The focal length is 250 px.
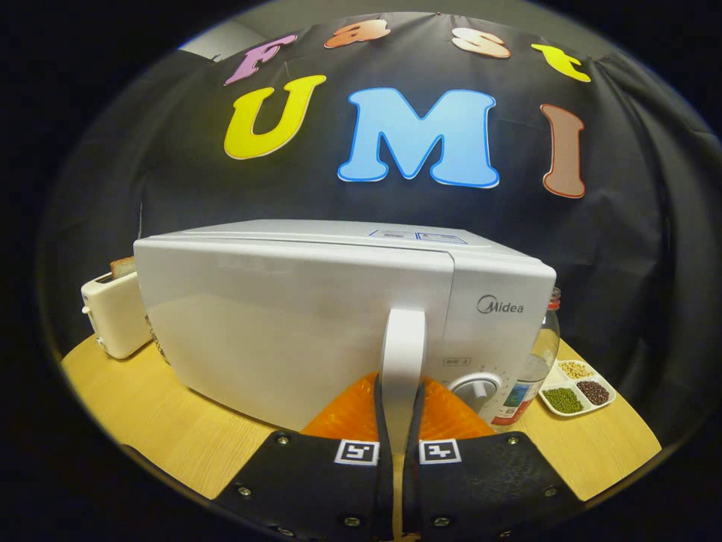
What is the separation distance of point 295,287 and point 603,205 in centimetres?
65.2

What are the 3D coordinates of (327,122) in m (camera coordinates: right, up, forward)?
(-0.096, 0.399, 0.478)

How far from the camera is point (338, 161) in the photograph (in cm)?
49.3

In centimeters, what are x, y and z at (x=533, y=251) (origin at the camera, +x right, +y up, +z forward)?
(35.7, 5.3, 42.4)

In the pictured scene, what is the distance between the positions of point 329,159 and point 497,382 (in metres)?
0.546

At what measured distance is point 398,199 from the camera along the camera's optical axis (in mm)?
479

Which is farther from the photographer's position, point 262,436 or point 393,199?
point 393,199

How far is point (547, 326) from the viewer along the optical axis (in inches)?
5.88

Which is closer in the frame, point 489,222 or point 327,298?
point 327,298

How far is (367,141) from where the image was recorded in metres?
0.466

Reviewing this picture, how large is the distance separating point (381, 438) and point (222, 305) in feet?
0.451

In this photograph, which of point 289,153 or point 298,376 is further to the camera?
point 289,153

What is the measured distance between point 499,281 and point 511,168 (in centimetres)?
44.9

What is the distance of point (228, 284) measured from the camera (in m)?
0.143

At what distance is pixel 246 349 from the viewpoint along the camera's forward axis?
0.162 m

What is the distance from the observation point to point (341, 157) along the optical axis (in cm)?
49.0

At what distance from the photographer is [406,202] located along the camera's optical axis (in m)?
0.476
